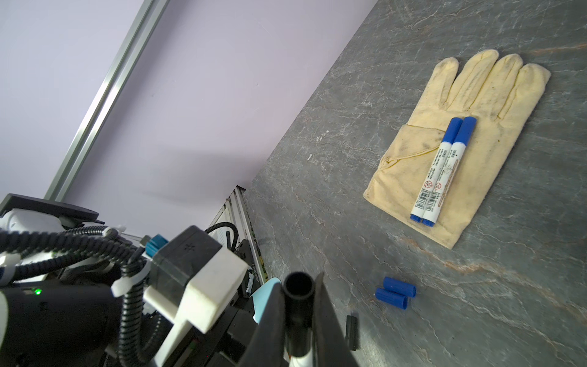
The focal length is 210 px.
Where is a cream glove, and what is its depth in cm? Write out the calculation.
Pixel: (494, 92)
Edges: (413, 111), (503, 162)
Size in the image = √((503 − 413)² + (162 − 111)²) = 103 px
Physical size ≈ 13.3 cm
Depth = focal length × physical size / size in the image = 210 × 13.3 / 103 = 27.1 cm
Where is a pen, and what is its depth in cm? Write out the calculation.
Pixel: (416, 213)
Edges: (414, 220), (457, 117)
Size in the image = √((457 − 414)² + (220 − 117)²) = 112 px
Physical size ≈ 13.7 cm
Depth = focal length × physical size / size in the image = 210 × 13.7 / 112 = 25.7 cm
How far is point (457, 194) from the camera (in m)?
0.246
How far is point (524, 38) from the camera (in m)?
0.265
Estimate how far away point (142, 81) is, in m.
0.475
